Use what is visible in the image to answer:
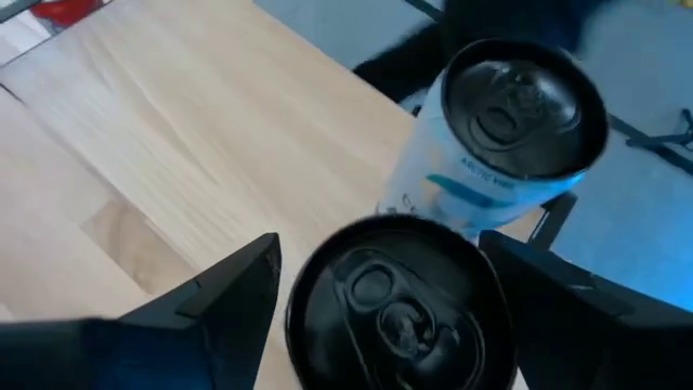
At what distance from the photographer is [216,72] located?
0.956 feet

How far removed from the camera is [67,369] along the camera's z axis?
0.037 m

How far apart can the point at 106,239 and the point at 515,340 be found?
0.418m

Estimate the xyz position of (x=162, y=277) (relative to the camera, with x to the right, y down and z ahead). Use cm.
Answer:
(-19.2, 8.6, 36.6)

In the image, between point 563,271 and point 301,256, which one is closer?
point 563,271

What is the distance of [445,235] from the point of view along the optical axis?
0.093 m

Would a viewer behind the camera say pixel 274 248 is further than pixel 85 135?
No

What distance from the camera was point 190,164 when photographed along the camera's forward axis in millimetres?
259

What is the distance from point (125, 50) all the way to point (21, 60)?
0.255 ft

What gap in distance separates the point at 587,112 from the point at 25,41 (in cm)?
63.5

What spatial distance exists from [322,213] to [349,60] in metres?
1.430

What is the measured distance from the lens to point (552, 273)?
75 millimetres

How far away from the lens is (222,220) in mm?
245

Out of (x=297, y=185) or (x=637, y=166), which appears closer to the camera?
(x=297, y=185)

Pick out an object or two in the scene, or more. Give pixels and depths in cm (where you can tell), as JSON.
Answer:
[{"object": "white-and-blue can", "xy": [509, 129], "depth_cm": 10.5}, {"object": "dark-topped can", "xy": [378, 248]}]

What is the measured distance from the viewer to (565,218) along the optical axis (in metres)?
0.235

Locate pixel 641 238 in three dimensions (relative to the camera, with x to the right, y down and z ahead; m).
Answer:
(1.143, 0.169, 1.353)

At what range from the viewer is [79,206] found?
0.387 meters
